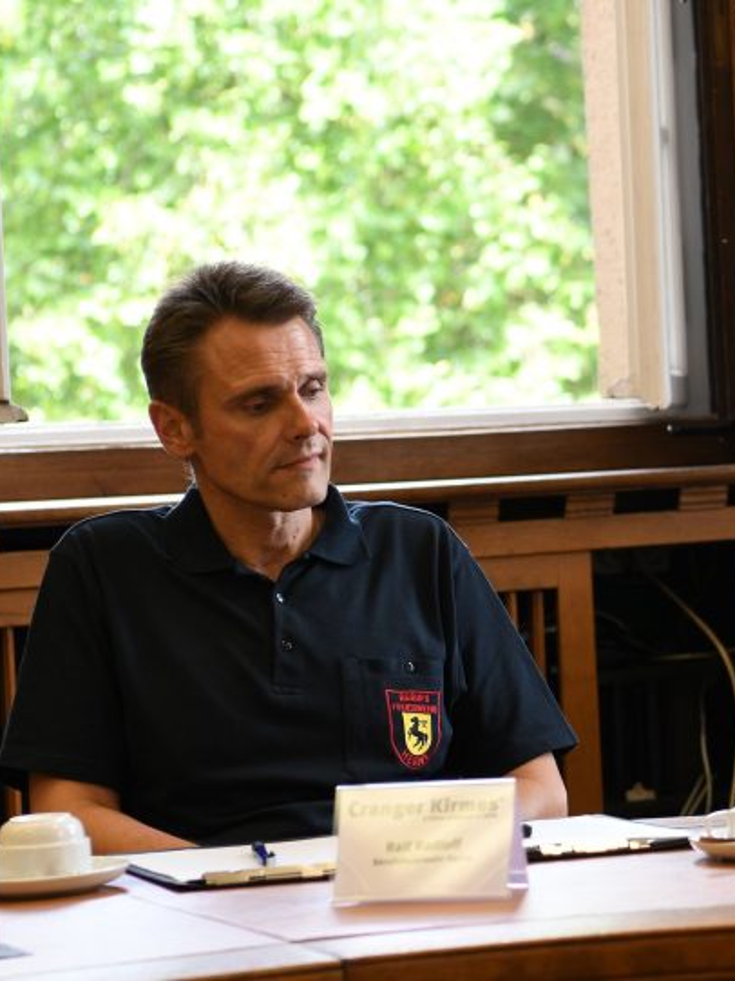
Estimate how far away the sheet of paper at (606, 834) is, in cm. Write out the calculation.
Edges: (524, 846), (691, 833)
Actual size ≈ 13.7 cm
Size in pixels = √((691 - 524)² + (846 - 833)²) = 168 px
Focal length ≈ 4380 px
Depth = focal length · actual size / size in pixels = 4380 · 13.7 / 168 = 357.2 cm
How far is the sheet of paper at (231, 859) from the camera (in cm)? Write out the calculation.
Edges: (129, 874), (336, 854)
Actual size ≈ 16.7 cm
Size in pixels = √((336 - 129)² + (874 - 854)²) = 208 px
Depth = focal length · actual size / size in pixels = 4380 · 16.7 / 208 = 351.7 cm
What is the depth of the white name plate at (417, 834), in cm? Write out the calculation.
Edges: (334, 844), (522, 837)
Actual size ≈ 14.1 cm
Size in pixels = √((522 - 334)² + (844 - 837)²) = 188 px
Depth = focal length · actual size / size in pixels = 4380 · 14.1 / 188 = 328.5 cm
